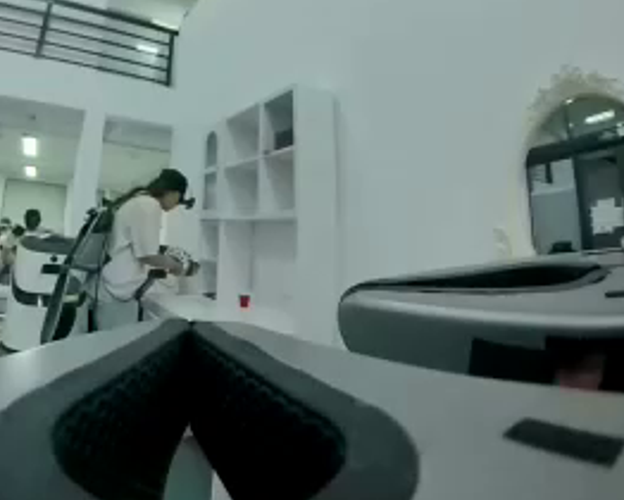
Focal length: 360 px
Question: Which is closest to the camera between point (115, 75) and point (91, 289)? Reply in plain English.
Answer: Weighing point (115, 75) against point (91, 289) for camera distance, the nearer is point (91, 289).

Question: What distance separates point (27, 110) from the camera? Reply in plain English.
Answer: The camera is separated from point (27, 110) by 271 centimeters.

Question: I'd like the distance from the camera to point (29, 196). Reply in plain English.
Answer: The distance between the lens and point (29, 196) is 416 centimeters.

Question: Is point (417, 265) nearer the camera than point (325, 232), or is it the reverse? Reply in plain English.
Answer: Checking point (417, 265) against point (325, 232), the one with less depth is point (417, 265).

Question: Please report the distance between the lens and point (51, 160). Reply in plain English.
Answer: From where the picture was taken, point (51, 160) is about 403 centimeters away.

